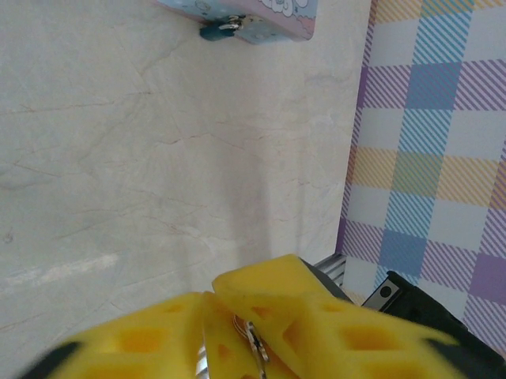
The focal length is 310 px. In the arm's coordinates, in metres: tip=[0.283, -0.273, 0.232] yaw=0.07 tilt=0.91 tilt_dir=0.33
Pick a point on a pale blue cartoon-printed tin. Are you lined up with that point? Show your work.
Pale blue cartoon-printed tin: at (258, 21)
Spot straight below the gripper: (251, 307)
Gap right in the image: about 0.190 m
Gap up in the image: about 0.138 m
Image right, in the arm's axes = (cos(yaw), sin(yaw)) = (cos(0.07), sin(0.07)) = (0.998, 0.070)
Image up, in the arm's axes = (-sin(yaw), cos(yaw)) = (-0.070, 0.998)
Move = gap right * image right + gap up * image up = 0.190 * (0.998, 0.070) + 0.138 * (-0.070, 0.998) = (0.180, 0.151) m
Target = tip + move = (0.283, -0.273) + (0.180, 0.151) = (0.463, -0.122) m
Distance to move = sqrt(0.180^2 + 0.151^2) = 0.235 m
Lined up (within 0.02 m)? 0.235 >= 0.02, so no
